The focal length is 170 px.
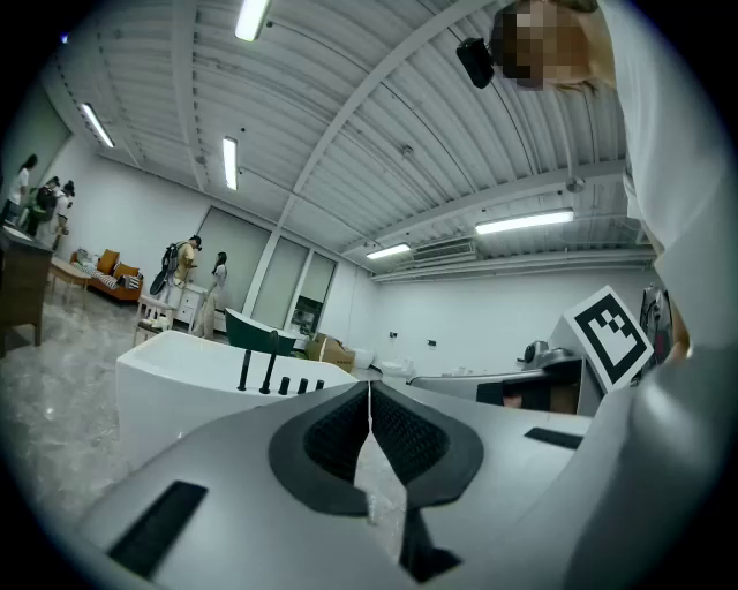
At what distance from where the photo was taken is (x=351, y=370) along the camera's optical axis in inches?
145.11

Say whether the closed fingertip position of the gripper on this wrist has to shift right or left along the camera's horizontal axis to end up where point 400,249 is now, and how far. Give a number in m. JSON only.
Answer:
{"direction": "right", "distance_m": 0.599}

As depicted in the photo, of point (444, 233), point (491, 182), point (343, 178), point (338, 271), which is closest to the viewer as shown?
point (491, 182)

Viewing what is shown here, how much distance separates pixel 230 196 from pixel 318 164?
2.56m

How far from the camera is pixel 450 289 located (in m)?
3.65

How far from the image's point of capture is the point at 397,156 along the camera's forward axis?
5.577 feet

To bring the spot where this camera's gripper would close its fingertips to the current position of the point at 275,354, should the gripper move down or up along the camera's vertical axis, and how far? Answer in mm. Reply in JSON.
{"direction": "down", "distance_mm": 222}

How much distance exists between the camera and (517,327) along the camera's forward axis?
95.02 inches

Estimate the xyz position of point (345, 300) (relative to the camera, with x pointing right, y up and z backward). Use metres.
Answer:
(-0.668, -0.114, -4.970)

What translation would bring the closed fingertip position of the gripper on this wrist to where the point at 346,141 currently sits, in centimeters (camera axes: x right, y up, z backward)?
(-26.4, 186.8, -151.0)

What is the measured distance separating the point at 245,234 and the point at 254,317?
77.94 inches

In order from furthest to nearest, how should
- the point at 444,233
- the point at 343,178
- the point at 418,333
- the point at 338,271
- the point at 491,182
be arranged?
the point at 338,271 > the point at 418,333 > the point at 444,233 > the point at 343,178 > the point at 491,182

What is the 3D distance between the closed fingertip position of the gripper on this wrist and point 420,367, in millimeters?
3932

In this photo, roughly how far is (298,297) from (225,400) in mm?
3844

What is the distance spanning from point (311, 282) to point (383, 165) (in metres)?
3.47

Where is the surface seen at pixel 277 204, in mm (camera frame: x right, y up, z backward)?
(-1957, 1976, -3230)

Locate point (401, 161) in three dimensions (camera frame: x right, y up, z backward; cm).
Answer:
(40.0, 161.8, -176.3)

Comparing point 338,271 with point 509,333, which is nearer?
point 509,333

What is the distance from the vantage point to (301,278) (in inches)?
167.46

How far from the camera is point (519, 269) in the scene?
2.52 metres

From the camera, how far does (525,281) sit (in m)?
2.50

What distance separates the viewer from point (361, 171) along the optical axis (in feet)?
6.71

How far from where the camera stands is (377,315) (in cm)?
516.4

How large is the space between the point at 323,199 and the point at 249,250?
7.262 feet

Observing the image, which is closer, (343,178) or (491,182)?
(491,182)

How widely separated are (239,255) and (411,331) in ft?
14.59
